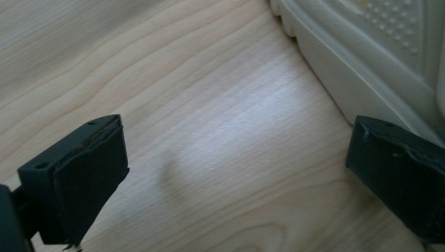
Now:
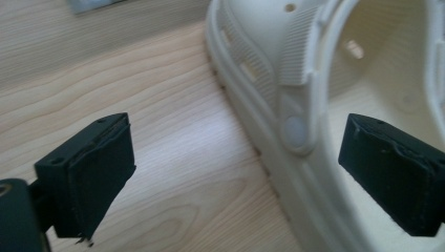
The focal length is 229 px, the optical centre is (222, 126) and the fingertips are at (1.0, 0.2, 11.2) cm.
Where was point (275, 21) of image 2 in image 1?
out of view
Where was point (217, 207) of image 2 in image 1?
[315, 225]
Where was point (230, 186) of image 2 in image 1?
[330, 191]
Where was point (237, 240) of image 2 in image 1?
out of view
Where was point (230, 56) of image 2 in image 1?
out of view
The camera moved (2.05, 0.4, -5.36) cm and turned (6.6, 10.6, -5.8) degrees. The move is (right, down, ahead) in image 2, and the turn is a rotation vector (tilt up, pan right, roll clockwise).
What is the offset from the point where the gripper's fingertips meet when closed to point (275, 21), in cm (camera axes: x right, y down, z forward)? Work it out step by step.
Match in image 1: out of view, so can't triangulate
Depth ≈ 13.0 cm
Right of the camera = (x − centre x) × depth ÷ focal length = (275 − 222) × 13.0 ÷ 229 = 3.0 cm
Down from the camera = (y − centre y) × depth ÷ focal length = (21 − 126) × 13.0 ÷ 229 = -6.0 cm
From the fingertips = (right, down, depth) − fingertips = (3.0, -6.0, 13.0) − (1.0, 0.2, 11.2) = (2.0, -6.2, 1.8) cm
Between the fingers? no
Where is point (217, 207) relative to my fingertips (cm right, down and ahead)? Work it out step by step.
Match in image 1: (315, 225)
Lens distortion: small
With the camera's turn undone = (315, 225) rotated by (-6.6, -10.6, 5.8) degrees = (261, 259)
Parallax in y = 259 − 207 = 52 px
Pixels from centre = 259 − 126 = 133 px
Depth = (focal length × move down − pixels from centre × move ahead) ÷ parallax = (229 × 0.4 − 133 × (-5.36)) ÷ 52 = (91.6 − (-712.88)) ÷ 52 = 804.48 ÷ 52 = 15.5 cm
Right of the camera = (x − centre x) × depth ÷ focal length = (217 − 222) × 15.5 ÷ 229 = -0.3 cm
Down from the camera = (y − centre y) × depth ÷ focal length = (207 − 126) × 15.5 ÷ 229 = 5.5 cm
From the fingertips = (right, down, depth) − fingertips = (-0.3, 5.5, 15.5) − (1.0, 0.2, 11.2) = (-1.3, 5.3, 4.3) cm
Between the fingers? no
